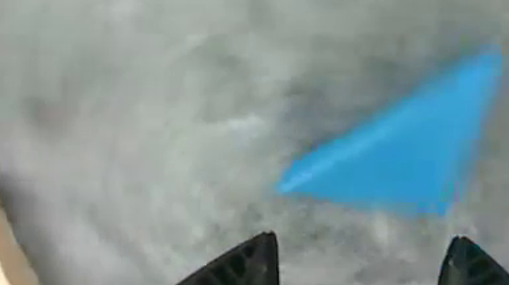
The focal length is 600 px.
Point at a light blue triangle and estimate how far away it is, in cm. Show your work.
Location: (404, 147)
Edges: (382, 110), (445, 212)
Size in the image = √((445 - 382)² + (212 - 110)²) = 120 px
Real size ≈ 2.4 cm
Depth = focal length × real size / size in the image = 600 × 2.4 / 120 = 12.0 cm
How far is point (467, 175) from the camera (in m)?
0.129
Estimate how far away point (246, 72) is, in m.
0.122
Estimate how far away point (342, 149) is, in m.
0.117
